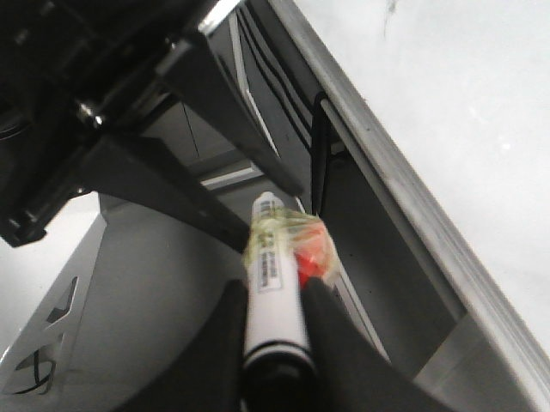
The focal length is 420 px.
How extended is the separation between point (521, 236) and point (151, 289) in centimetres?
114.5

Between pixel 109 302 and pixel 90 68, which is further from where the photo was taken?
pixel 109 302

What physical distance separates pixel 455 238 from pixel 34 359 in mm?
426

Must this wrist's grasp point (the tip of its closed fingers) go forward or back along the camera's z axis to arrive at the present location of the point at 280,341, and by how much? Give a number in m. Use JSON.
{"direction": "back", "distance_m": 0.034}

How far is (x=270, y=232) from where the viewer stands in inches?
5.28

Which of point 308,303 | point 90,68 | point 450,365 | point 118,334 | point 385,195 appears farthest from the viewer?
point 118,334

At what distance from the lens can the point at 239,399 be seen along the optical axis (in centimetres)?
7.4

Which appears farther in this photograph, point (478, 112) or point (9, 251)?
point (9, 251)

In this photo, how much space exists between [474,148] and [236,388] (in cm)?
21.5

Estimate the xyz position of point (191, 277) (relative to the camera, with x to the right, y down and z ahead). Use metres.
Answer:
(-0.255, 0.236, 1.234)

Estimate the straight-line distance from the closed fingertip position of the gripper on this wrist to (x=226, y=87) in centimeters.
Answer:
7.9

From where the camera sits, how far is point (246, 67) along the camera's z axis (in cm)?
91.6

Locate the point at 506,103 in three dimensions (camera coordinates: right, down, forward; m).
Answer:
(0.125, -0.051, 0.233)

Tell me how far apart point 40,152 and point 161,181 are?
0.044 metres

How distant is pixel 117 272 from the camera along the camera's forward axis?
49.59 inches

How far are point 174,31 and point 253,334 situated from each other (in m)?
0.106

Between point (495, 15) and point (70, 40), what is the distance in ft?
0.751

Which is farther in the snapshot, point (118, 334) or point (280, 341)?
point (118, 334)

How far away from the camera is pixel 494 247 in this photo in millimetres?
224

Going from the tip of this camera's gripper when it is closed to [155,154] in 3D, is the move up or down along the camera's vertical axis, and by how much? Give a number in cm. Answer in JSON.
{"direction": "up", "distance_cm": 4.8}

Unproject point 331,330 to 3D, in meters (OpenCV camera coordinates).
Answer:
(0.011, 0.027, 0.084)

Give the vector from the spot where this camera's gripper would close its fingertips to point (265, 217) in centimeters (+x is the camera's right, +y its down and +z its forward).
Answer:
(-0.5, -2.5, 3.1)

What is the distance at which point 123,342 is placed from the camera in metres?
1.135

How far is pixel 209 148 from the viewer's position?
1.287 m

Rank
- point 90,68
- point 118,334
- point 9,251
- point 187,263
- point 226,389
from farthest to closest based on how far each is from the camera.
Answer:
point 187,263, point 118,334, point 9,251, point 90,68, point 226,389

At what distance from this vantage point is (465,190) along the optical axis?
0.791 ft

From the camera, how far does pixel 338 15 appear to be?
0.349 meters
